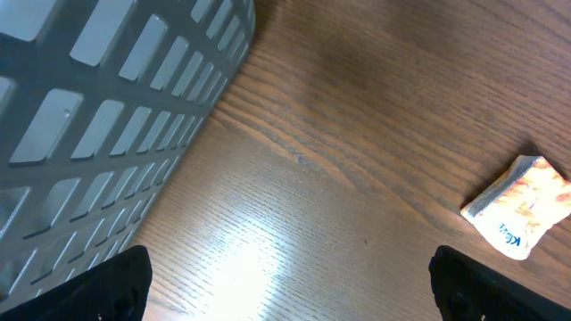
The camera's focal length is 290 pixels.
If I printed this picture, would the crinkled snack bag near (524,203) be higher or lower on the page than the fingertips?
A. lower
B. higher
B
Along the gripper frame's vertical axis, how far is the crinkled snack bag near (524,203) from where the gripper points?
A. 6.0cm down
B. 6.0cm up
A
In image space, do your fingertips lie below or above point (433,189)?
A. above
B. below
B
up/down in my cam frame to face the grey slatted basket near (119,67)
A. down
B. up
B
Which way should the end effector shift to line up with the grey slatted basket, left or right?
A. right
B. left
B
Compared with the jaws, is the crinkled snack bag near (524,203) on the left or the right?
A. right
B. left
A
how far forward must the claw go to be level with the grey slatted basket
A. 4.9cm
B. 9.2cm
A
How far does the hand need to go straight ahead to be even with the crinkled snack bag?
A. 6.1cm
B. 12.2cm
B
